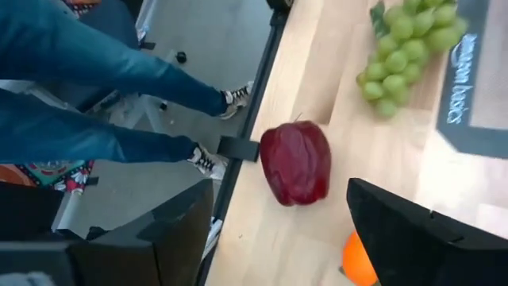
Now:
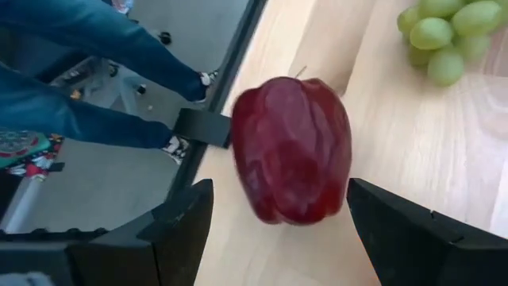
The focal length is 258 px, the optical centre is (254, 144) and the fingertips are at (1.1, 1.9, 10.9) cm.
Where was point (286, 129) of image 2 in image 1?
[292, 152]
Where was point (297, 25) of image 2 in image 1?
[295, 78]
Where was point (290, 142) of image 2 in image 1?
[294, 159]
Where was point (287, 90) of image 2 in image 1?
[290, 131]
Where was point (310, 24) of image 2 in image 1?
[304, 77]
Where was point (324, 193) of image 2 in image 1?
[315, 185]
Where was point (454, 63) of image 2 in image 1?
[389, 106]
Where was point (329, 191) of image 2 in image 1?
[318, 184]
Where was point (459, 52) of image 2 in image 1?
[391, 99]
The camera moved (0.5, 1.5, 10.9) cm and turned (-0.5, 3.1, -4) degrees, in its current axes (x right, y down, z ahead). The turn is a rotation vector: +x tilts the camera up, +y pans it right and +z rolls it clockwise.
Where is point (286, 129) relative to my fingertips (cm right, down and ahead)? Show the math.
Same point in image 1: (292, 152)
Lens distortion: small
Without the rotation = (292, 152) rotated by (0.5, -3.1, 4) degrees = (277, 152)
Parallax in y = 152 - 129 = 23 px
Pixels from centre = 152 - 144 = 8 px
Depth = (focal length * move down - pixels from centre * move ahead) / parallax = (258 * 1.5 - 8 * 10.9) / 23 = (387 - 87.2) / 23 = 299.8 / 23 = 13.0 cm
Right of the camera = (x - centre x) * depth / focal length = (286 - 254) * 13.0 / 258 = 1.6 cm
Down from the camera = (y - centre y) * depth / focal length = (129 - 144) * 13.0 / 258 = -0.8 cm
From the fingertips = (right, down, depth) - fingertips = (1.6, -0.8, 13.0) - (1.1, 1.9, 10.9) = (0.5, -2.7, 2.1) cm
Between the fingers? no
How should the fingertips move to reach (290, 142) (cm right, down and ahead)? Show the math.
Same point in image 1: (294, 159)
Lens distortion: small
Without the rotation = (294, 159) rotated by (0.5, -3.1, 4) degrees = (279, 159)
Parallax in y = 159 - 142 = 17 px
Pixels from centre = 159 - 144 = 15 px
Depth = (focal length * move down - pixels from centre * move ahead) / parallax = (258 * 1.5 - 15 * 10.9) / 17 = (387 - 163.5) / 17 = 223.5 / 17 = 13.1 cm
Right of the camera = (x - centre x) * depth / focal length = (290 - 254) * 13.1 / 258 = 1.8 cm
Down from the camera = (y - centre y) * depth / focal length = (142 - 144) * 13.1 / 258 = -0.1 cm
From the fingertips = (right, down, depth) - fingertips = (1.8, -0.1, 13.1) - (1.1, 1.9, 10.9) = (0.7, -2.0, 2.2) cm
Between the fingers? no
